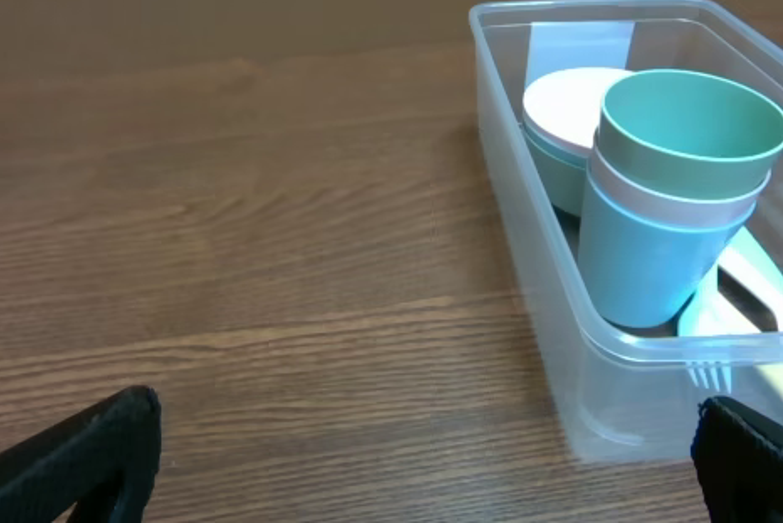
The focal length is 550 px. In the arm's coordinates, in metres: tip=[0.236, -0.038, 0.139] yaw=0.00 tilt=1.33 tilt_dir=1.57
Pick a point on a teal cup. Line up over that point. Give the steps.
Teal cup: at (696, 135)
Spot straight below the gripper: below the image
Gap right in the image ≈ 0.129 m
Gap up in the image ≈ 0.179 m
Image right, in the arm's axes = (cos(yaw), sin(yaw)) = (cos(0.00), sin(0.00)) = (1.000, 0.000)
Image up, in the arm's axes = (-sin(yaw), cos(yaw)) = (0.000, 1.000)
Move = gap right × image right + gap up × image up = 0.129 × (1.000, 0.000) + 0.179 × (0.000, 1.000) = (0.129, 0.179) m
New position = tip + move = (0.236, -0.038) + (0.129, 0.179) = (0.365, 0.141) m
Distance to move = √(0.129² + 0.179²) = 0.221 m
Already lined up (within 0.02 m)? 0.221 ≥ 0.02, so no
